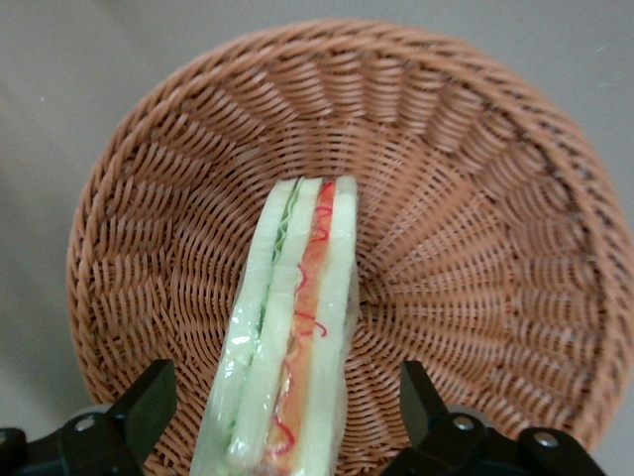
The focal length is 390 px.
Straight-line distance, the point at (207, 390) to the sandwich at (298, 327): 5.3 inches.
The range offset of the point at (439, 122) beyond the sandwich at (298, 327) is 1.6 inches.
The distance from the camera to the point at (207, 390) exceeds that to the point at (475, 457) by 6.5 inches.
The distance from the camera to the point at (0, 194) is 10.6 inches.
